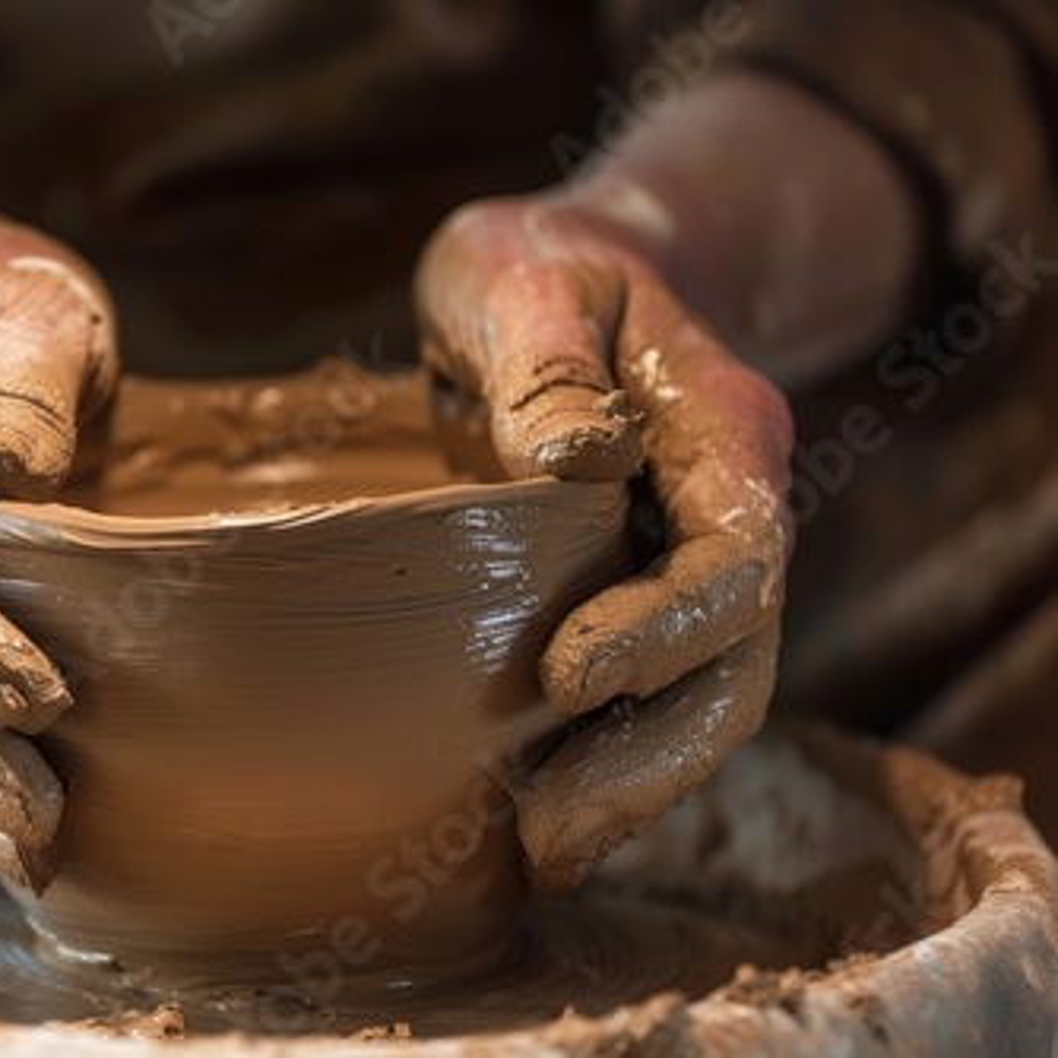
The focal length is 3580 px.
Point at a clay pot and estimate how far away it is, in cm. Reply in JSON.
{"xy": [286, 669], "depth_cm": 60.6}
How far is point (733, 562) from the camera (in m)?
0.619
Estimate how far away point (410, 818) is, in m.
0.627
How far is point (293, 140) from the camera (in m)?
0.905
